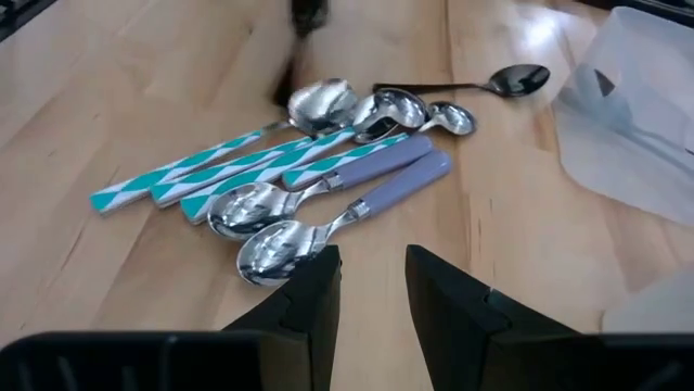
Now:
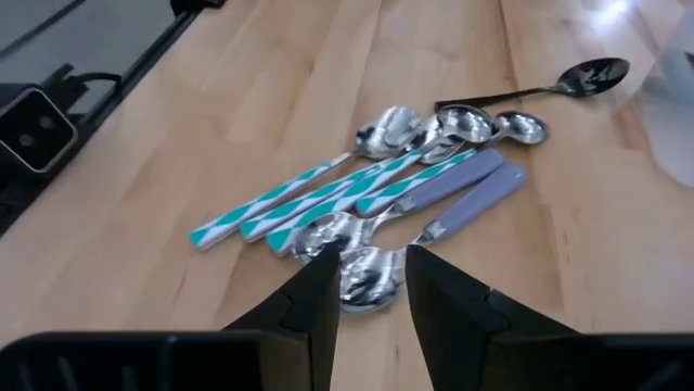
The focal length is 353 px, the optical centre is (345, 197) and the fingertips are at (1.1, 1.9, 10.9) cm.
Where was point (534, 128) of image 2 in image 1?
[463, 121]
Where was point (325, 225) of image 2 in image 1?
[245, 194]
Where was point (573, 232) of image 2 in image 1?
[487, 223]
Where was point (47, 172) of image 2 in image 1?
out of view
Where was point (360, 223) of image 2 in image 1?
[284, 195]
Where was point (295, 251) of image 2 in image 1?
[210, 218]
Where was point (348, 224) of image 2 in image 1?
[271, 195]
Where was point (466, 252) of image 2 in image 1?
[388, 233]
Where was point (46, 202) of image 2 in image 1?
out of view
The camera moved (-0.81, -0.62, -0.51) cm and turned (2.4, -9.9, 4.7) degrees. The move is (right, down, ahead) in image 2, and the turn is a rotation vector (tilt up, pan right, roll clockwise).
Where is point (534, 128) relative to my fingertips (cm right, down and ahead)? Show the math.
Match in image 1: (463, 121)
Lens distortion: small
Without the rotation = (463, 121) rotated by (-2.4, 9.9, -4.7) degrees = (527, 119)
Disparity in y = 119 - 128 = -9 px, too small to triangulate
Estimated depth ≈ 27.0 cm
Right of the camera = (x - centre x) × depth / focal length = (534 - 345) × 27.0 / 353 = 14.5 cm
Down from the camera = (y - centre y) × depth / focal length = (128 - 197) × 27.0 / 353 = -5.3 cm
From the fingertips = (right, down, depth) - fingertips = (14.5, -5.3, 27.0) - (1.1, 1.9, 10.9) = (13.4, -7.2, 16.1) cm
Would closing now pinch that exact spot? no
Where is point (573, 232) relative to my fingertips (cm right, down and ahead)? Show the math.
Match in image 1: (487, 223)
Lens distortion: small
Without the rotation = (487, 223) rotated by (-2.4, 9.9, -4.7) degrees = (567, 226)
Disparity in x = 567 - 573 = -6 px, too small to triangulate
Estimated depth ≈ 21.9 cm
Right of the camera ≈ 14.3 cm
Down from the camera ≈ 2.2 cm
From the fingertips = (right, down, depth) - fingertips = (14.3, 2.2, 21.9) - (1.1, 1.9, 10.9) = (13.2, 0.3, 11.0) cm
Would closing now pinch that exact spot? no
